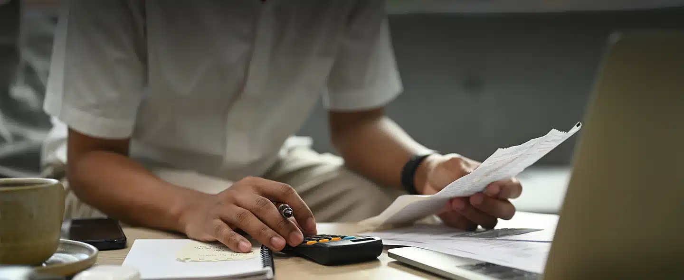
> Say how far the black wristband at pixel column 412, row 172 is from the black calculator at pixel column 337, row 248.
around 0.37 m
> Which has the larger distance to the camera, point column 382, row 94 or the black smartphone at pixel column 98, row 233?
point column 382, row 94
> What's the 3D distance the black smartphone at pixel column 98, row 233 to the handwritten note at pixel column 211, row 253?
around 0.17 m
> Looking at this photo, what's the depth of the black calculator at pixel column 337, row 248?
around 0.90 m
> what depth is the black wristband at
around 1.26 m
